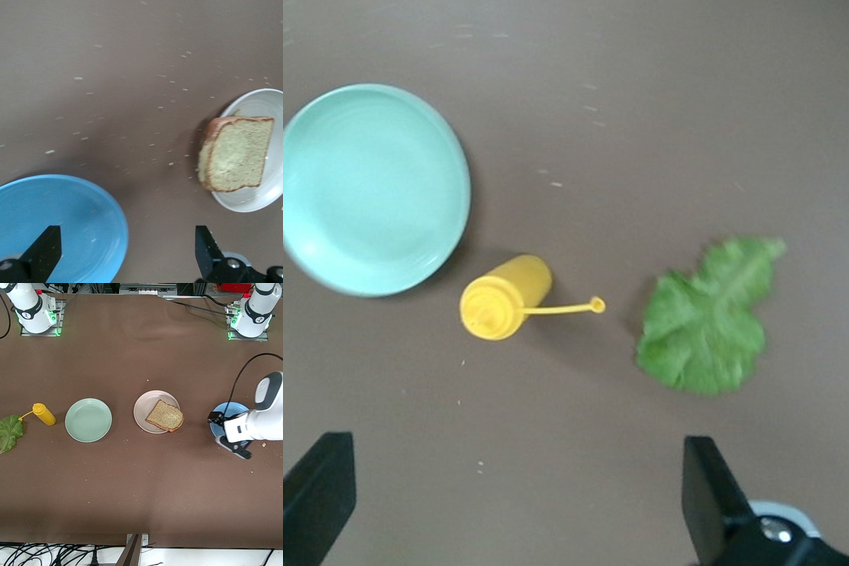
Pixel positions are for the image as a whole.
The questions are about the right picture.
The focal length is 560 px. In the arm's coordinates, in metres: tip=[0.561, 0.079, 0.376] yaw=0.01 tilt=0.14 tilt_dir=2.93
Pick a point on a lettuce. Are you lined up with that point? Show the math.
Lettuce: pixel (708, 319)
Spot straight below the gripper: (598, 273)
Gap right in the image ≈ 0.100 m
Gap up in the image ≈ -0.038 m
Image right, in the arm's axes = (cos(yaw), sin(yaw)) = (cos(0.01), sin(0.01)) = (1.000, 0.010)
Image up, in the arm's axes = (-sin(yaw), cos(yaw)) = (-0.010, 1.000)
Move = gap right × image right + gap up × image up = 0.100 × (1.000, 0.010) + (-0.038) × (-0.010, 1.000) = (0.100, -0.037) m
Target = tip + move = (0.561, 0.079) + (0.100, -0.037) = (0.661, 0.042) m
Distance to move = √(0.100² + (-0.037)²) = 0.107 m
Lined up (within 0.02 m)? 0.107 ≥ 0.02, so no
